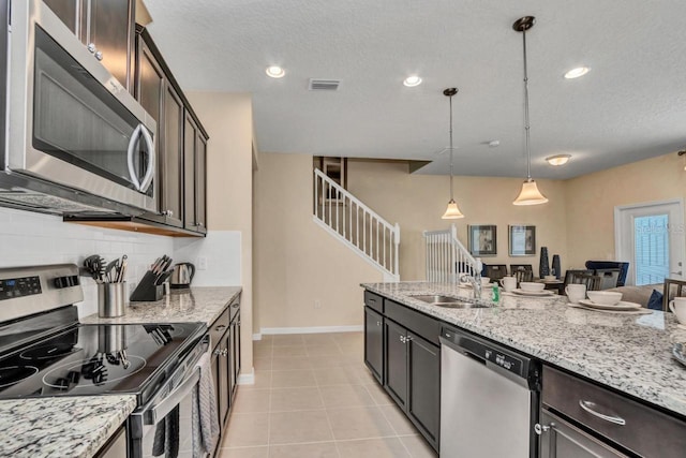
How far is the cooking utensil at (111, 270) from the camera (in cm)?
182.8
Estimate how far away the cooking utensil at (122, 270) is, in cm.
186.7
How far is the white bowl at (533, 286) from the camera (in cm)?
247.9
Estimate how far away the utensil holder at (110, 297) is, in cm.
181.0
